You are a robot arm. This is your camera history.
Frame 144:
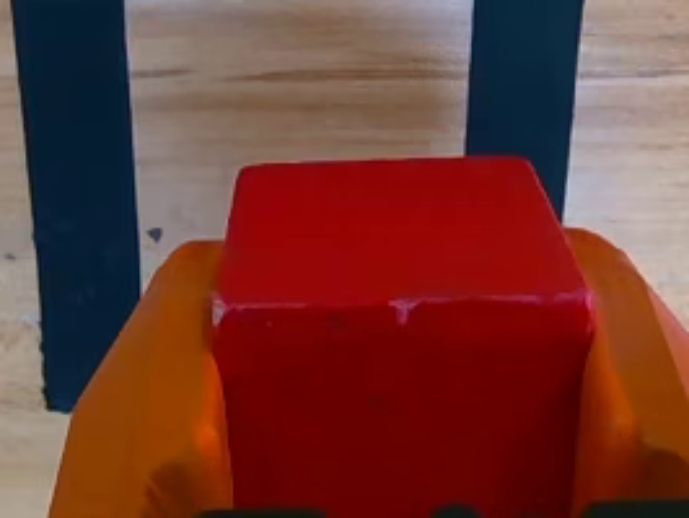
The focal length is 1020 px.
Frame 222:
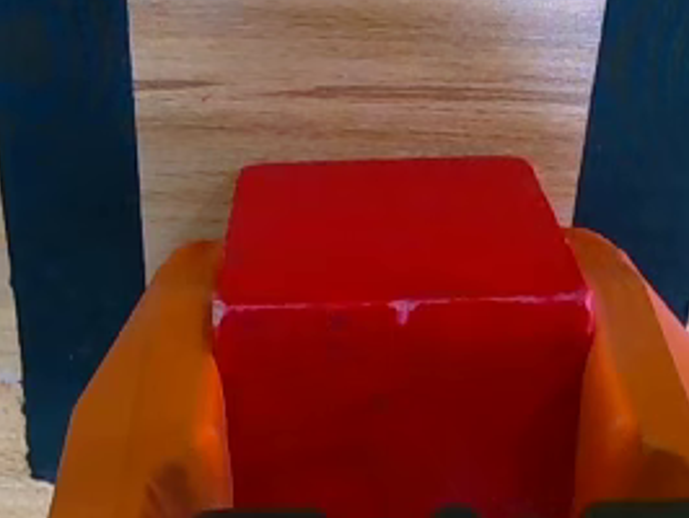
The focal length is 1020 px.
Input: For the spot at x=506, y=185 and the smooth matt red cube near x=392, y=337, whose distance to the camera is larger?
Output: The spot at x=506, y=185 is more distant.
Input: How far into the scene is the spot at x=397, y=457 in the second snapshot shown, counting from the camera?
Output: About 113 mm from the camera.
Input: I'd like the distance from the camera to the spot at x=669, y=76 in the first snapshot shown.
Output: The spot at x=669, y=76 in the first snapshot shown sits about 189 mm away.
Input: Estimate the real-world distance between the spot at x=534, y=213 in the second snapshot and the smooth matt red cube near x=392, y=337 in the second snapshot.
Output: About 27 mm.
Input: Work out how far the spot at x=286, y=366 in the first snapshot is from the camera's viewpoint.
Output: About 108 mm from the camera.
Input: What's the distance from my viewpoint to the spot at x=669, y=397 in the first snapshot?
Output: The spot at x=669, y=397 in the first snapshot sits about 100 mm away.
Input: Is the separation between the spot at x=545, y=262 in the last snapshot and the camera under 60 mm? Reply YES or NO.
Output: NO
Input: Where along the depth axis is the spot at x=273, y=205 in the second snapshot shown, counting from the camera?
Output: It's roughly 127 mm from the lens.
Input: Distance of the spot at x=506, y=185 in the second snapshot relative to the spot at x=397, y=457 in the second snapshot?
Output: Best guess: 38 mm.
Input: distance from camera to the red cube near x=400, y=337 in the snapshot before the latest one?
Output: I'd estimate 106 mm.
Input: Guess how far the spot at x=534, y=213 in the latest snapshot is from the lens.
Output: Estimated at 122 mm.
